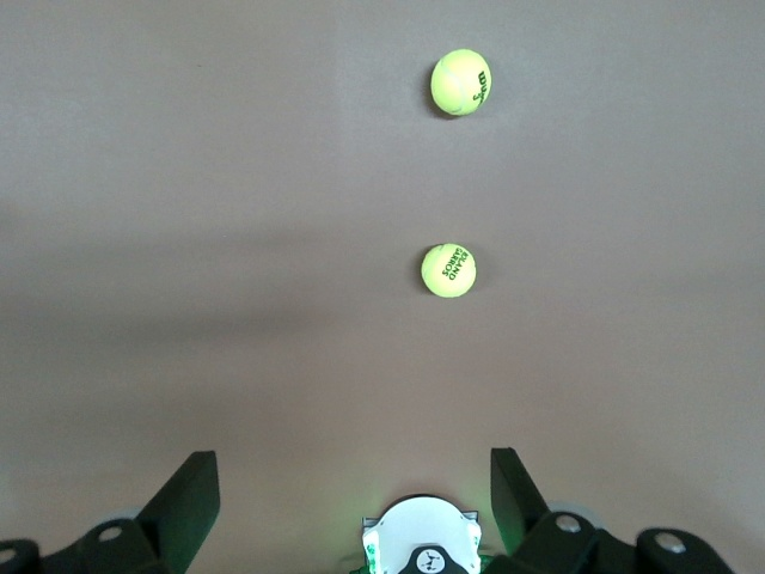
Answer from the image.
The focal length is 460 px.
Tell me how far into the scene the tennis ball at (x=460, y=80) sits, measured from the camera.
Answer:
Close to 50.0 centimetres.
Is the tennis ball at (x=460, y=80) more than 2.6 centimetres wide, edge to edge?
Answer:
Yes.
